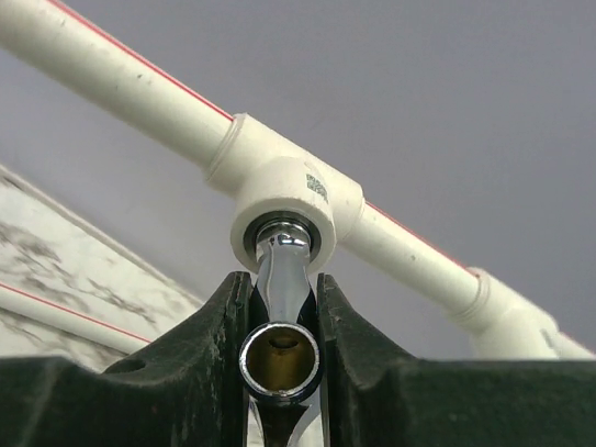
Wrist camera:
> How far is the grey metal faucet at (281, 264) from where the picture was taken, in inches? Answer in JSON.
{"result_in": 5.2}
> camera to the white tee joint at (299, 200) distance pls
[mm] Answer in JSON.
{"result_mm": 139}
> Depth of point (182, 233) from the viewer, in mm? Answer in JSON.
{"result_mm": 612}
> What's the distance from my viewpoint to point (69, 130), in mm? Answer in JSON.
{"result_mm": 565}
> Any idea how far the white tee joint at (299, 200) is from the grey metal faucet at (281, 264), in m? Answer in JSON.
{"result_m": 0.022}
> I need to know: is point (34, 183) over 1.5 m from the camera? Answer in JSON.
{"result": false}
